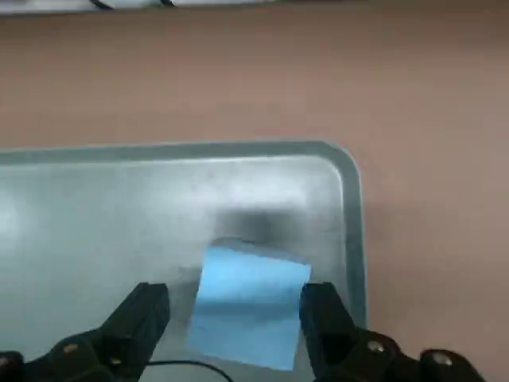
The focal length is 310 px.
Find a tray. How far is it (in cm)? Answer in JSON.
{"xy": [98, 220], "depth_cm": 24.1}
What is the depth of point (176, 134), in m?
0.24
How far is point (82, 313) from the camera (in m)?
0.24
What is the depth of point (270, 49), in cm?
24.7
